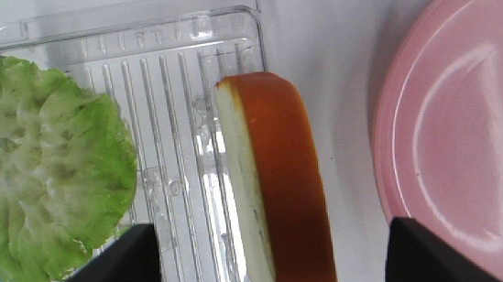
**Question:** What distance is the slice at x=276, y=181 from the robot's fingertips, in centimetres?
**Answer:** 2

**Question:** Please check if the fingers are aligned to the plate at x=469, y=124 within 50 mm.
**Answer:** No.

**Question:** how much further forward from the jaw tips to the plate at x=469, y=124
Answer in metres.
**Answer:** 0.14

